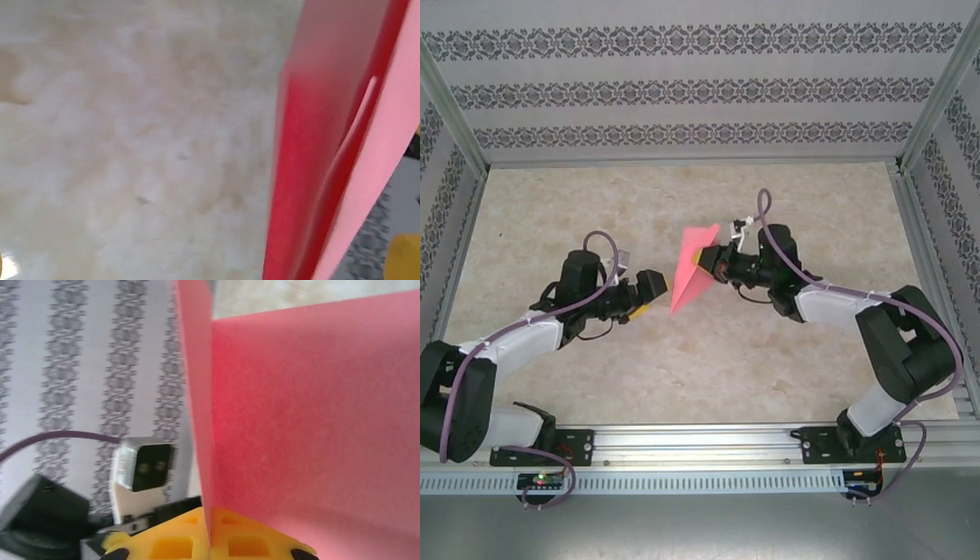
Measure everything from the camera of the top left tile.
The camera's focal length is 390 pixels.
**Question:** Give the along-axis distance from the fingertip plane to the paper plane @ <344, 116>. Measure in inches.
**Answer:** Still 0.7 in.

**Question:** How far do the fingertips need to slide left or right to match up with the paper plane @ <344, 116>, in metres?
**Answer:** Roughly 0.038 m right for the paper plane @ <344, 116>.

